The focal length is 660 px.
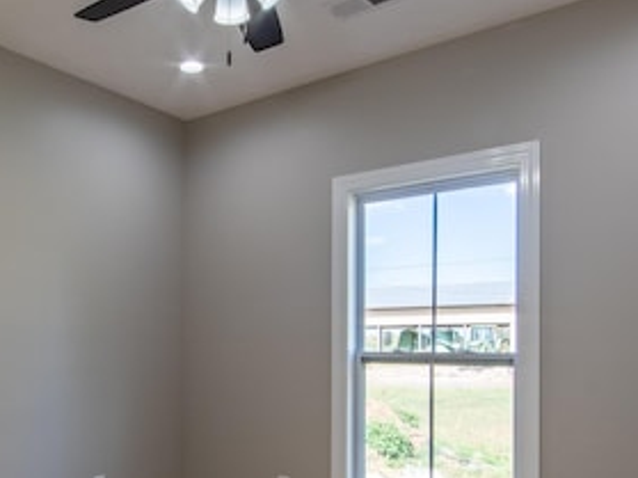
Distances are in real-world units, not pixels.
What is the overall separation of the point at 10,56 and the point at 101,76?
1.77 ft

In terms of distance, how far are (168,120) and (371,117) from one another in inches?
54.5

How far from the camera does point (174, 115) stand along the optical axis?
4.41 meters

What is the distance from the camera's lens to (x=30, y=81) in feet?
11.3

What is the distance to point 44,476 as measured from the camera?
320cm

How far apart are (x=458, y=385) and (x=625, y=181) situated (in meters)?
1.15

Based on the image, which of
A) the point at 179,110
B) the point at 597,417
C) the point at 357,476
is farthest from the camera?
the point at 179,110

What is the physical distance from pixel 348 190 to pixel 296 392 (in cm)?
118

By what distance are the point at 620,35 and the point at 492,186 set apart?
2.53ft

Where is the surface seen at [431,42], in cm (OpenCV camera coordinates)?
(51, -95, 365)

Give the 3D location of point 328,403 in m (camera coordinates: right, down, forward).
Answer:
(0.04, 0.93, 3.72)

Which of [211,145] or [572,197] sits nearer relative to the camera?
[572,197]

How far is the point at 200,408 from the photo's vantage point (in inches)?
164

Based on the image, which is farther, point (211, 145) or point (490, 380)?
point (211, 145)

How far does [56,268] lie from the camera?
3.45 m

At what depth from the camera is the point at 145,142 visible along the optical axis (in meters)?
4.17

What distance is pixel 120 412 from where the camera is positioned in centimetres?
374

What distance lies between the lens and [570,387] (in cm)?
316

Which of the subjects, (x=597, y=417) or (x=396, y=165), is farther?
(x=396, y=165)

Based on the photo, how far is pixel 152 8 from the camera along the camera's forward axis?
3066 mm

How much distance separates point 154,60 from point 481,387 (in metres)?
2.38

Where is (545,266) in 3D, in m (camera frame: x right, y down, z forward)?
(0.99, 0.15, 3.28)

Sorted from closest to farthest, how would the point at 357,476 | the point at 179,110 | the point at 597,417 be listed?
1. the point at 597,417
2. the point at 357,476
3. the point at 179,110
